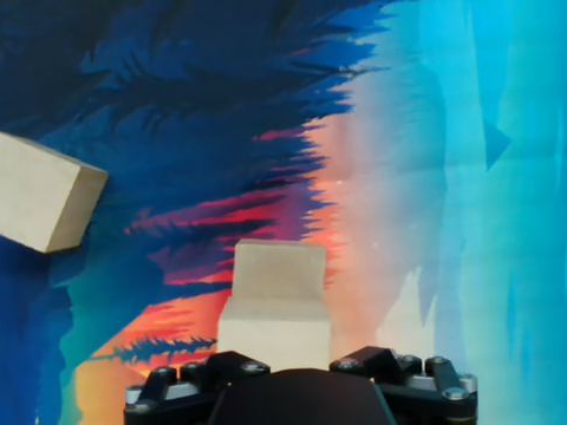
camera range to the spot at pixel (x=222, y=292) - 40.3 centimeters
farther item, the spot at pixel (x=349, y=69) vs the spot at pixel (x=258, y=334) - the spot at pixel (x=349, y=69)
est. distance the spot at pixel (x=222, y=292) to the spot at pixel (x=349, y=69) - 19.3 centimeters
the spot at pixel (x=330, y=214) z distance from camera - 40.4 centimeters
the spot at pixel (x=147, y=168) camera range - 39.9 centimeters
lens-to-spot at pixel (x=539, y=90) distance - 40.7 centimeters
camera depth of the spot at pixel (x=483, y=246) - 40.8 centimeters
